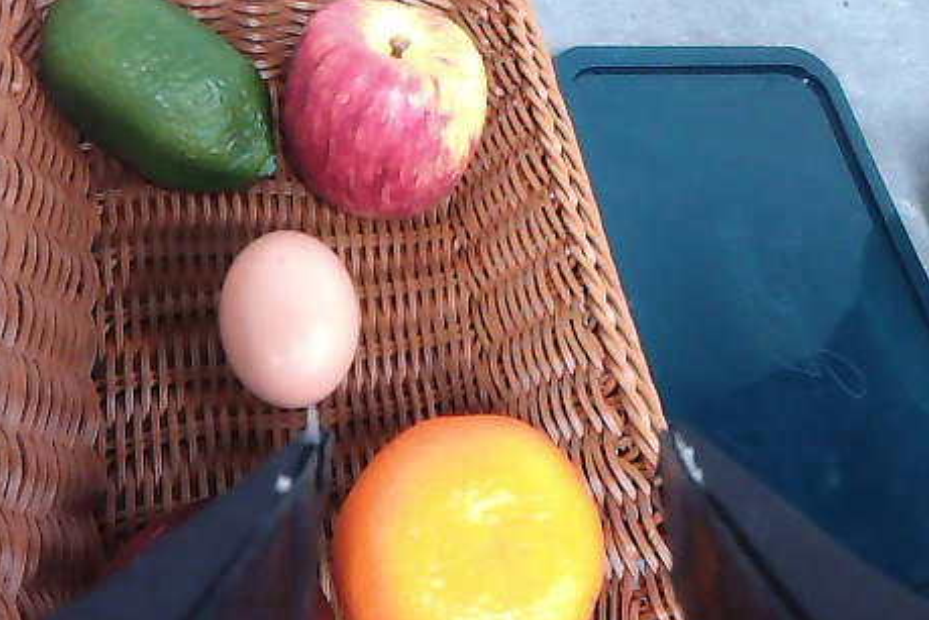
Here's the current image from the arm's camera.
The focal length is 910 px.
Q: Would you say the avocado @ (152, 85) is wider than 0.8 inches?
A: Yes.
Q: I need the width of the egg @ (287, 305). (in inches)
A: About 1.7 inches.
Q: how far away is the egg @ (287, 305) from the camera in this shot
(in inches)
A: About 11.2 inches.
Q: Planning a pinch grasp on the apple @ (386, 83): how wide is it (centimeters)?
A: About 6.7 centimeters.
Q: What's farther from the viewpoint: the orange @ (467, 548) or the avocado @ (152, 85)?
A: The avocado.
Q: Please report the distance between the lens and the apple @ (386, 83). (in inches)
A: About 11.6 inches.
